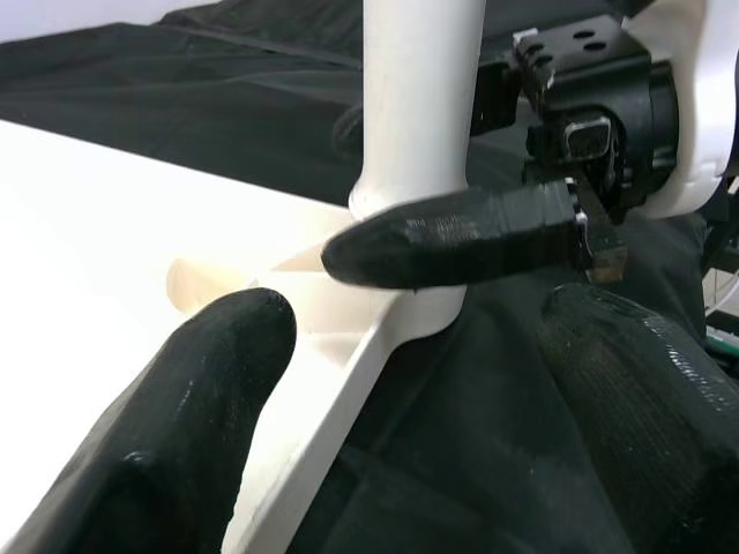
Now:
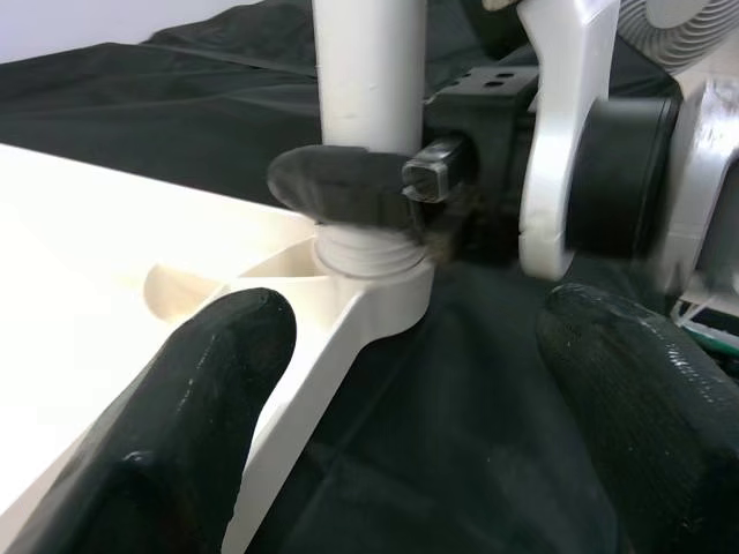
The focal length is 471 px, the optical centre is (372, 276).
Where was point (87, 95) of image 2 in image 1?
[98, 75]
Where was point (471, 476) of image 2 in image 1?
[513, 486]
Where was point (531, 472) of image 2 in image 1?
[577, 485]
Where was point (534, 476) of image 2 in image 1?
[580, 488]
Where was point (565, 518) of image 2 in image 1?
[615, 536]
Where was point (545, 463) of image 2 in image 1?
[591, 475]
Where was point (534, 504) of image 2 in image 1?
[581, 519]
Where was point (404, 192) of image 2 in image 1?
moved
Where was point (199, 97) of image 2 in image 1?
[214, 81]
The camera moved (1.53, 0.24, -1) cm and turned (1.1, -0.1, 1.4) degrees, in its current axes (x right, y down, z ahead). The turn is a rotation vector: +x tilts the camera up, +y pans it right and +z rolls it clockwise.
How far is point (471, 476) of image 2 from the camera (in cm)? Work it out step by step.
Match in image 1: (513, 486)
Lens distortion: small
Without the rotation = (513, 486) rotated by (-1.1, 0.1, -1.4) degrees = (520, 493)
Disparity in x = 520 - 471 = 49 px
Pixels from centre = 520 - 372 = 148 px
Depth = (focal length * move right - pixels from centre * move ahead) / disparity = (471 * 1.53 - 148 * (-1)) / 49 = (720.63 - (-148)) / 49 = 868.63 / 49 = 17.7 cm
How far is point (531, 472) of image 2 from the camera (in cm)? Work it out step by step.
Match in image 1: (577, 485)
Lens distortion: small
Without the rotation = (577, 485) rotated by (-1.1, 0.1, -1.4) degrees = (585, 491)
Disparity in x = 585 - 531 = 54 px
Pixels from centre = 585 - 372 = 213 px
Depth = (focal length * move right - pixels from centre * move ahead) / disparity = (471 * 1.53 - 213 * (-1)) / 54 = (720.63 - (-213)) / 54 = 933.63 / 54 = 17.3 cm
